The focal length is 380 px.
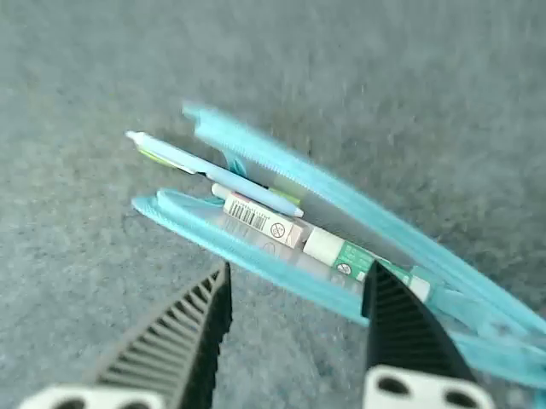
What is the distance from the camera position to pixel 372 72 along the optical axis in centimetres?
27.2

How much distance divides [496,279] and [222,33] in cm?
25.6

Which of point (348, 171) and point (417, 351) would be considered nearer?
point (417, 351)

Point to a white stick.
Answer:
[257,220]

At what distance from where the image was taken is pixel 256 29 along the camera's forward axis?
287 mm

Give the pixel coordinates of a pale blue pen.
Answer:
[214,170]

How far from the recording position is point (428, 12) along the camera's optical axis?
0.887ft

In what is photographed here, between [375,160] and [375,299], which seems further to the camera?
[375,160]

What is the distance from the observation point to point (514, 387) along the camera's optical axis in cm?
23.2

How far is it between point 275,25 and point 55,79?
0.584 feet

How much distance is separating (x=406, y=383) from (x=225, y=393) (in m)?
0.219

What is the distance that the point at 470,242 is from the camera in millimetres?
251

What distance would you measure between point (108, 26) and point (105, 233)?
162mm

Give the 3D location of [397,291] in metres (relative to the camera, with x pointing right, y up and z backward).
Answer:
(0.036, -0.023, -0.107)

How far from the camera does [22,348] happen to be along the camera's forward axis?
286mm

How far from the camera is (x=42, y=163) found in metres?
0.300

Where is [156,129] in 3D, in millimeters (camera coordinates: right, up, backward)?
(-85, 61, -290)

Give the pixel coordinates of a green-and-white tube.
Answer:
[337, 249]

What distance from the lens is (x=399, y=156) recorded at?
26.3cm
